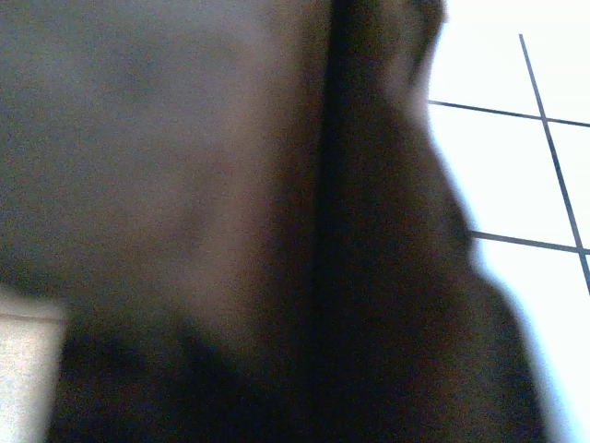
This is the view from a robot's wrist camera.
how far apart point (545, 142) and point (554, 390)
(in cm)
Roughly 15.4 centimetres

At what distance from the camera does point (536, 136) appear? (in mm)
Roughly 235 millimetres

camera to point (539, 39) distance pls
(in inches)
Roughly 11.4 inches

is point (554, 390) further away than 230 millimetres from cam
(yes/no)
No

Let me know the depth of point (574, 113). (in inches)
Roughly 9.7 inches

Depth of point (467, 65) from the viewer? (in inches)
Roughly 10.5 inches

